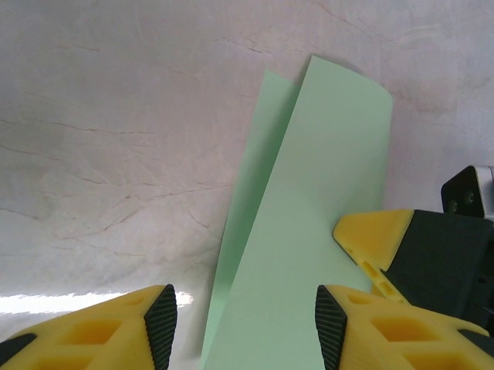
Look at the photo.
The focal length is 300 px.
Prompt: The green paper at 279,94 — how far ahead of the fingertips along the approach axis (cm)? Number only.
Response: 13.2

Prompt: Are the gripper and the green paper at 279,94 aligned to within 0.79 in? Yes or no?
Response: no

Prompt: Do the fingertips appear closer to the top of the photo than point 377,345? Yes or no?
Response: yes

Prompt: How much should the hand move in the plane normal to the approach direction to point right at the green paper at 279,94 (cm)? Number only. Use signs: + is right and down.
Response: 2.3, -4.0

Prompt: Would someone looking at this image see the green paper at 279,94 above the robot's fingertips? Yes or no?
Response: yes

